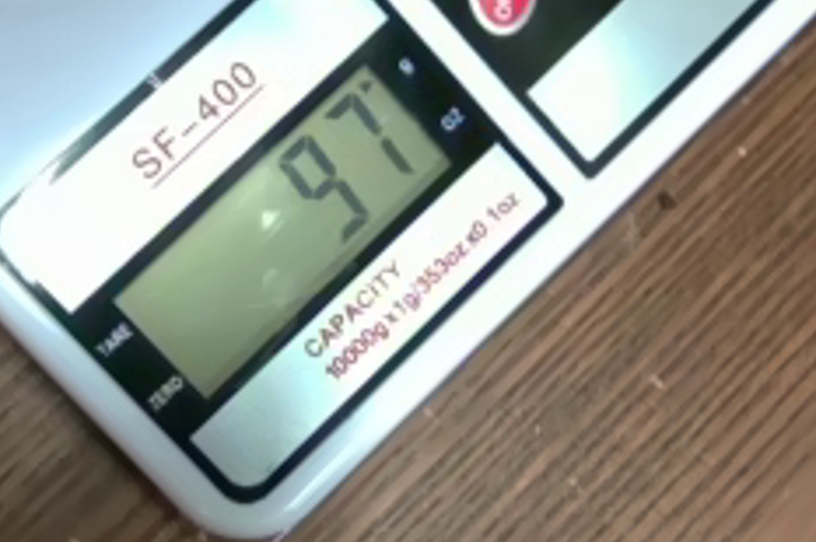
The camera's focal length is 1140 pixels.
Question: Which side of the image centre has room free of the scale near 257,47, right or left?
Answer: right

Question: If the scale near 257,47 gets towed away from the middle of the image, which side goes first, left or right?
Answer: left

